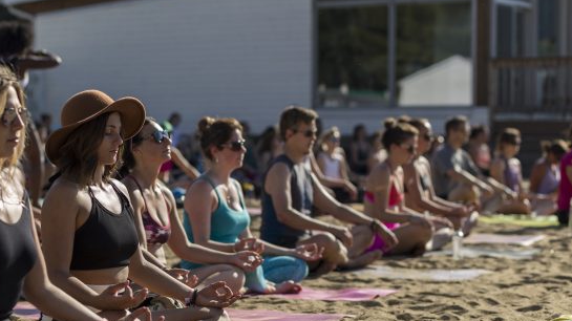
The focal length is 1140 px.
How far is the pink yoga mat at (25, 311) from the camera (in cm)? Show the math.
Edges: (14, 307), (41, 315)
Real size ≈ 16.7 cm
Size in pixels = sqrt((41 - 14)^2 + (315 - 307)^2) = 28 px
Distance = focal length * real size / size in pixels = 1140 * 16.7 / 28 = 679.9 cm
